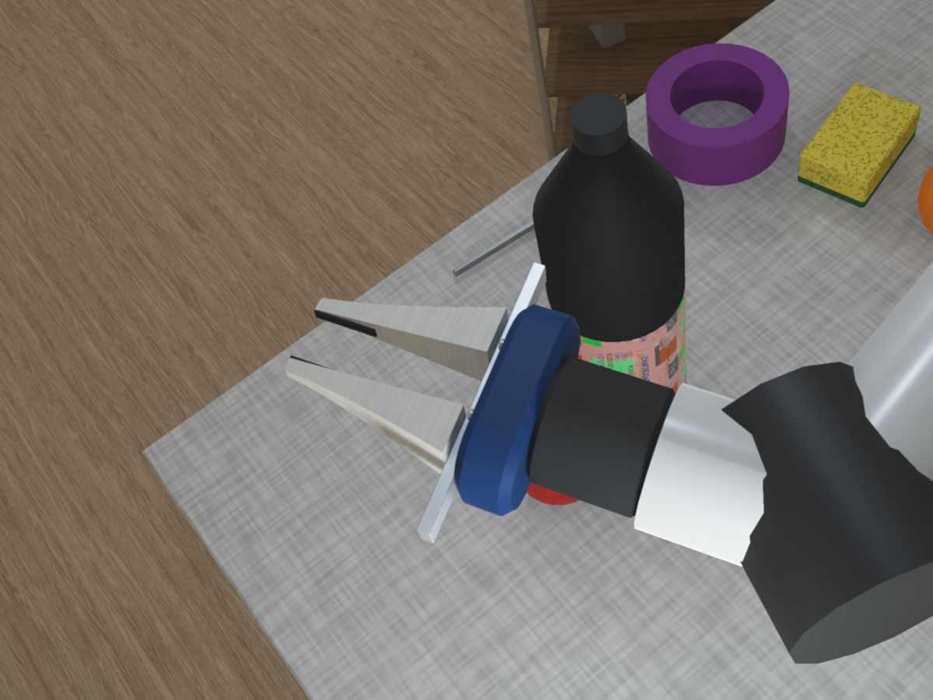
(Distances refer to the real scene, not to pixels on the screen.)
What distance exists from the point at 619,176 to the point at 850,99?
40.8cm

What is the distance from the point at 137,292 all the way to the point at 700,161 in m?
1.502

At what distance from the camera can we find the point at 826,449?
0.428m

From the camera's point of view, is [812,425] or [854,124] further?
[854,124]

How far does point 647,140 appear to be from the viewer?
998 mm

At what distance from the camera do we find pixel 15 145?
2470 millimetres

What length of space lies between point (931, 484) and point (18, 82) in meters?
2.534

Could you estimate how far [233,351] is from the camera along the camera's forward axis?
208.6cm

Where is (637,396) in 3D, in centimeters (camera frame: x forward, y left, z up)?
(45.9, -6.8, -1.8)

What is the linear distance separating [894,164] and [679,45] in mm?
1192

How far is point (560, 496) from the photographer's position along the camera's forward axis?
79.5cm

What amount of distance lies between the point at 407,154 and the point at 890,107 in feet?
4.686

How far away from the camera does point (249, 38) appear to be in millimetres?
2528

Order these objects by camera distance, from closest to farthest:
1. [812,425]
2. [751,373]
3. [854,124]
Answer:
[812,425] → [751,373] → [854,124]

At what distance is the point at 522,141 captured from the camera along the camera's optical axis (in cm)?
223.7

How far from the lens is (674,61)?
0.977 metres

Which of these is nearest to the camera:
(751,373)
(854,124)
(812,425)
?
(812,425)

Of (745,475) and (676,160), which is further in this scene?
(676,160)

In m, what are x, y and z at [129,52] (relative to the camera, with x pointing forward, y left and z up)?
(2.570, 0.751, 0.662)

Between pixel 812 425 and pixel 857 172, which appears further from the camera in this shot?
pixel 857 172

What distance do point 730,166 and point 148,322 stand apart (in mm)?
1462

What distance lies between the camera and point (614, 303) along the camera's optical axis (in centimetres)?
67.8

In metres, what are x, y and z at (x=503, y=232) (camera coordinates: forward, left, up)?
(0.971, -0.031, 0.098)
